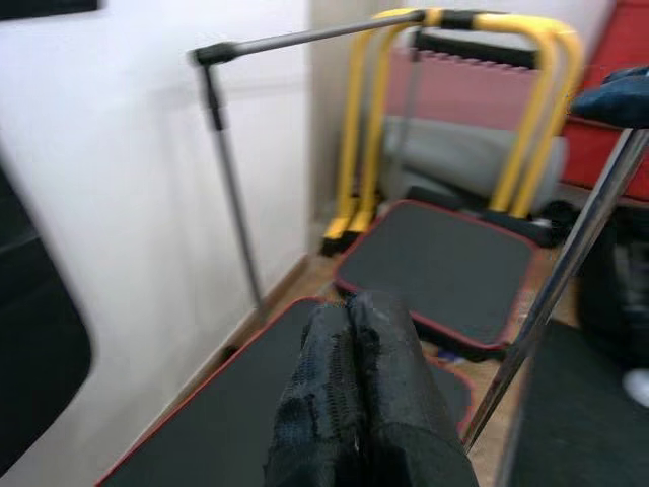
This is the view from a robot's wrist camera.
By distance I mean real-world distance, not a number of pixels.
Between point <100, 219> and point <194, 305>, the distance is 13.0 inches.
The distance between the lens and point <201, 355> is 38.0 inches.
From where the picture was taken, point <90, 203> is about 22.8 inches away.
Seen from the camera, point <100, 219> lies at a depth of 23.7 inches.
